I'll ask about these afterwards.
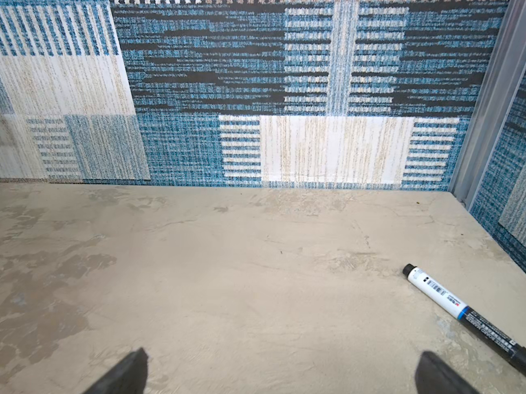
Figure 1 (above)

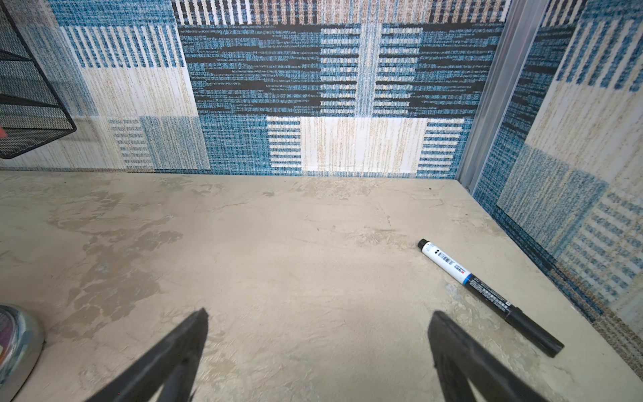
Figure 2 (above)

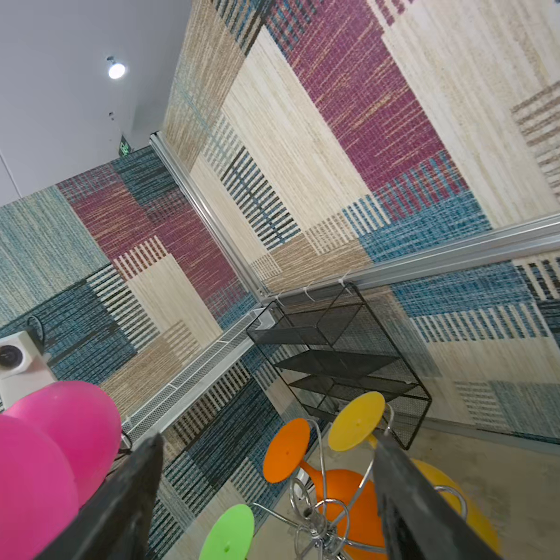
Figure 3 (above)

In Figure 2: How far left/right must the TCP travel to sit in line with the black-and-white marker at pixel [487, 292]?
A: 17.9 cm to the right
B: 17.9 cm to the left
A
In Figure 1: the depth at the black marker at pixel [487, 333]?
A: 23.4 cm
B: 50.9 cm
A
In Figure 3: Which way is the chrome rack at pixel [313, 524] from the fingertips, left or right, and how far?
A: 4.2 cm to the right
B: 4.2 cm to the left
A
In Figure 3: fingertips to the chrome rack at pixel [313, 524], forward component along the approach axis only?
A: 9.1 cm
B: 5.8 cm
A
